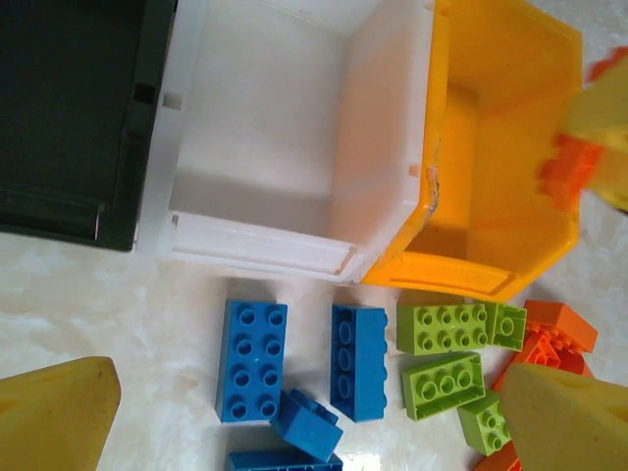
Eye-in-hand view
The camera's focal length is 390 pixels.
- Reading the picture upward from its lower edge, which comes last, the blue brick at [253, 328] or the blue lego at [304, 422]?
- The blue brick.
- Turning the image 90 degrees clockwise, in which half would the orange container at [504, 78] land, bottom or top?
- Bottom.
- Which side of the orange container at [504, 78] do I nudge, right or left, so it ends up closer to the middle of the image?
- Right.
